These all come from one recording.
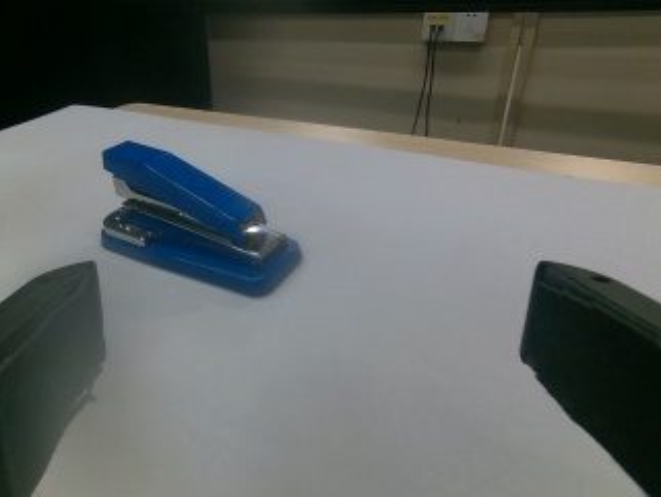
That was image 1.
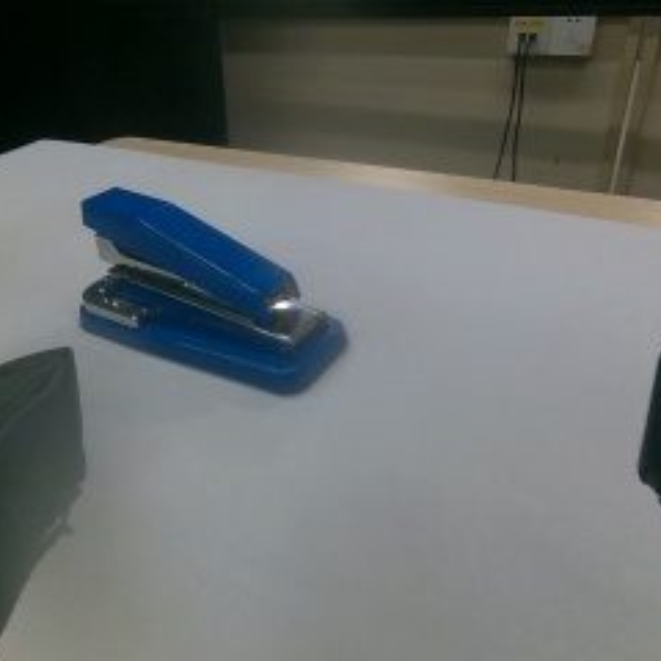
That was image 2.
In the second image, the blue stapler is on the left.
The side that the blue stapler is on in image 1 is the left.
